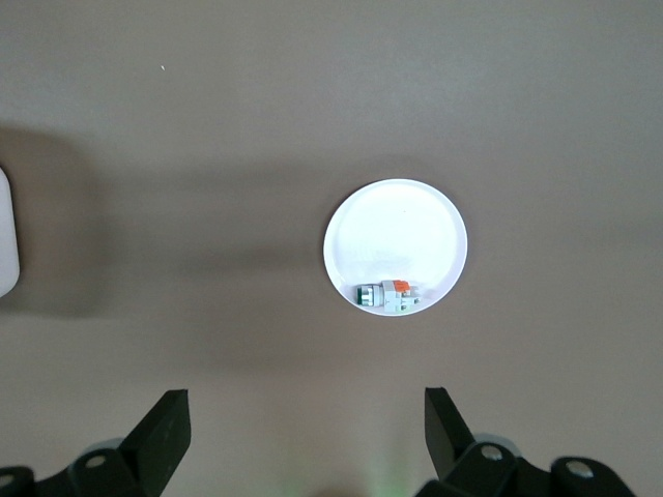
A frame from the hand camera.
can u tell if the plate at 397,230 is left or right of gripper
Horizontally, the plate at 397,230 is offset from the gripper to the right.

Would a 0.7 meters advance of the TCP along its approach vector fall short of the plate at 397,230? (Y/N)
N

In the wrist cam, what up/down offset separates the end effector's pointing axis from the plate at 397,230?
The TCP, moving up or down in the tool frame to center on the plate at 397,230, needs to go 0.04 meters up.

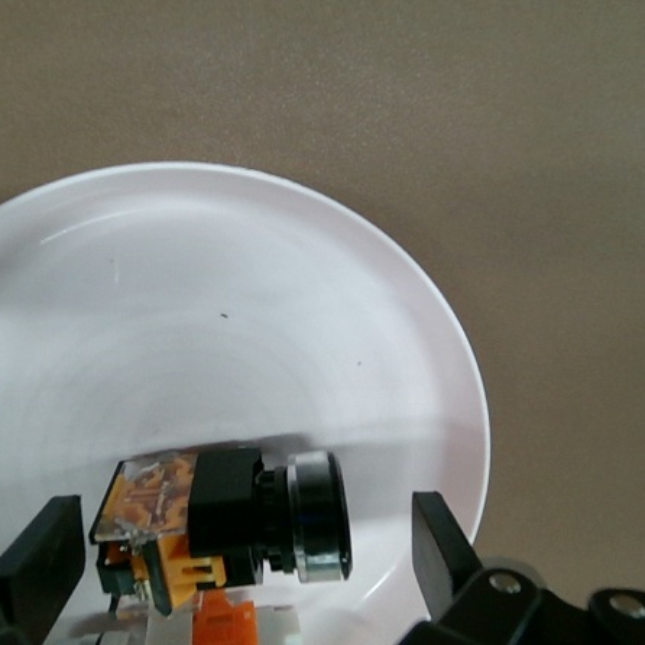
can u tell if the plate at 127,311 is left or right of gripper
Horizontally, the plate is offset from the gripper to the left.

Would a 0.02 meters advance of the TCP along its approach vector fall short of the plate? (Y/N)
N

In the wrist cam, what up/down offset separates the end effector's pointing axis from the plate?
The TCP, moving up or down in the tool frame to center on the plate, needs to go 0.06 meters up.

